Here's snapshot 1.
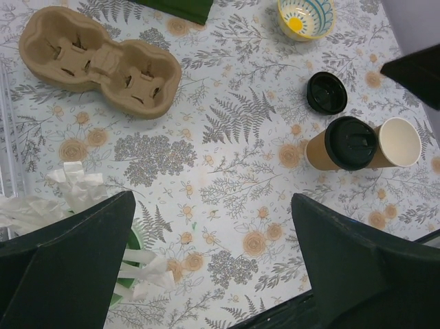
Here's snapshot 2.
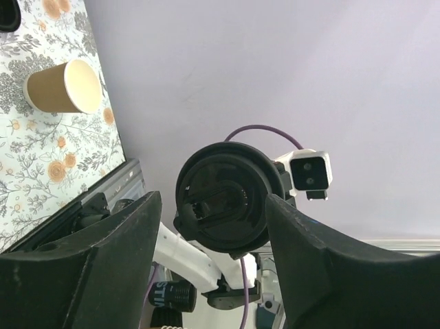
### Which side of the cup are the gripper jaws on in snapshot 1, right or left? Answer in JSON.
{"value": "left"}

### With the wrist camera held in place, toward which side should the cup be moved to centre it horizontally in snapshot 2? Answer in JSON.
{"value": "right"}

